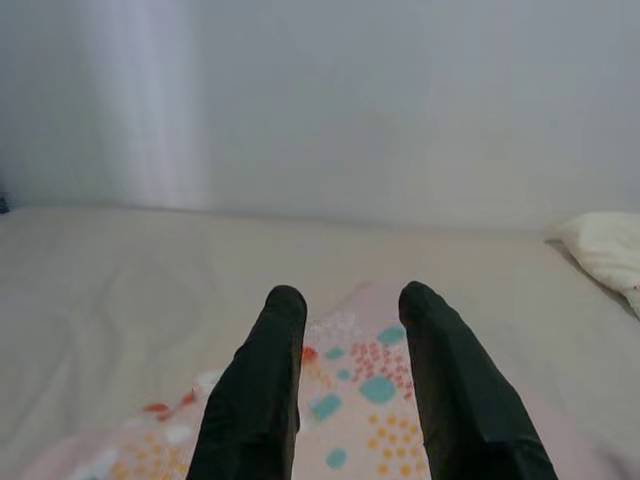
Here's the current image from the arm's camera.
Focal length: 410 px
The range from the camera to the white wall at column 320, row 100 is 825 mm.
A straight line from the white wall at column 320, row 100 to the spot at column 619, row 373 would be 685 mm long.
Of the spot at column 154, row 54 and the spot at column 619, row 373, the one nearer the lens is the spot at column 619, row 373.
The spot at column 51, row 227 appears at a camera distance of 849 mm.
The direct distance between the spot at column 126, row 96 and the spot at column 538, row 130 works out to 847 mm.
